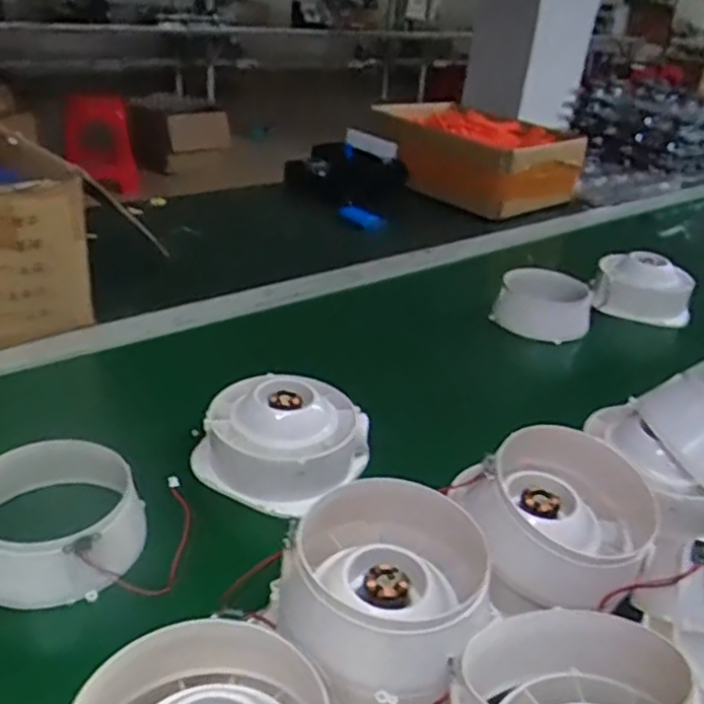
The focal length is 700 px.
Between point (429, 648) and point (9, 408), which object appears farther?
point (9, 408)

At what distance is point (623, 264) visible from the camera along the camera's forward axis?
980mm

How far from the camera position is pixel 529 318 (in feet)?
2.945

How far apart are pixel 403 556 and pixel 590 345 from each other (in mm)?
600

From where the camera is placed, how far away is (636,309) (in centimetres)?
99.1

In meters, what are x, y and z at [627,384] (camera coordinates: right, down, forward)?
(0.374, 0.045, 0.952)

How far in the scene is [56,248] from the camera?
727 mm

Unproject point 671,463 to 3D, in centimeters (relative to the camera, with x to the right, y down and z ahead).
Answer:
(25.8, 9.0, 56.7)

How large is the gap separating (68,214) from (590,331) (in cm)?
66.4

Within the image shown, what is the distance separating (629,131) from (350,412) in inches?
52.00

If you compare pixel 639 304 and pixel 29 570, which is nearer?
pixel 29 570

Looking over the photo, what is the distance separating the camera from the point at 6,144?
81.2 cm

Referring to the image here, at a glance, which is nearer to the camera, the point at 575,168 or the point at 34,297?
the point at 34,297

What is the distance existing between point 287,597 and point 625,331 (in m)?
0.716

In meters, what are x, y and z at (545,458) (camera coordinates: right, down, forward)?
(0.154, 0.084, 0.558)

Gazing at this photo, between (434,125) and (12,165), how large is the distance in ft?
2.602

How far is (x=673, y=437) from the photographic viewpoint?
0.569 meters

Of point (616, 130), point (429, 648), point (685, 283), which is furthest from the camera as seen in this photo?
point (616, 130)

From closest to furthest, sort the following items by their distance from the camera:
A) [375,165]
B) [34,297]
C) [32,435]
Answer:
[34,297] → [32,435] → [375,165]

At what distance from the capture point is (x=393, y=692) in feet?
1.244

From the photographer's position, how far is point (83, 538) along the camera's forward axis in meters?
0.466

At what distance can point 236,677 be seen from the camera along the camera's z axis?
0.380 meters

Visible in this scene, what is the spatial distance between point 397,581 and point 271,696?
100 millimetres
